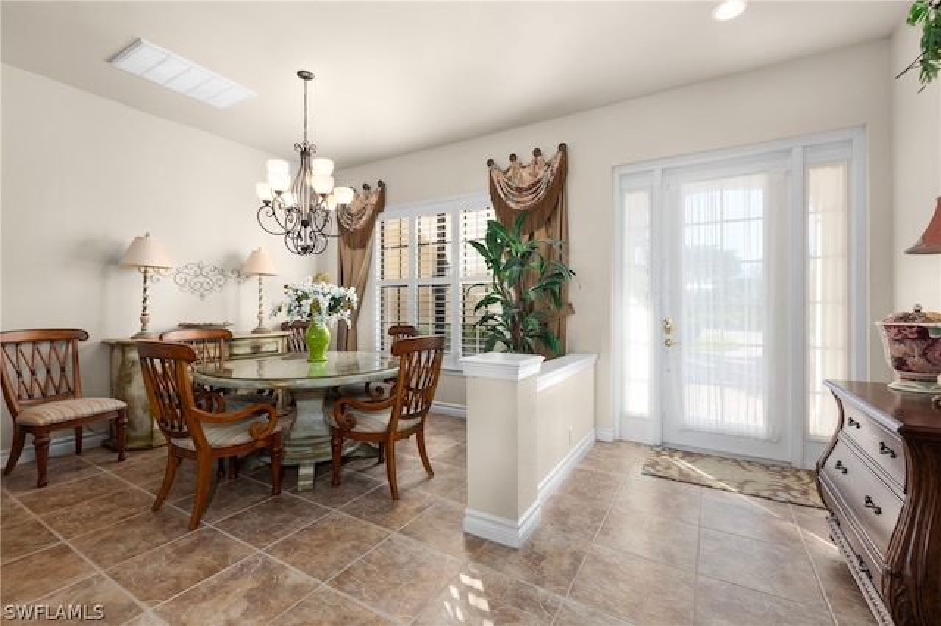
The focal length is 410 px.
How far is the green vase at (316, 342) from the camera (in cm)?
314.8
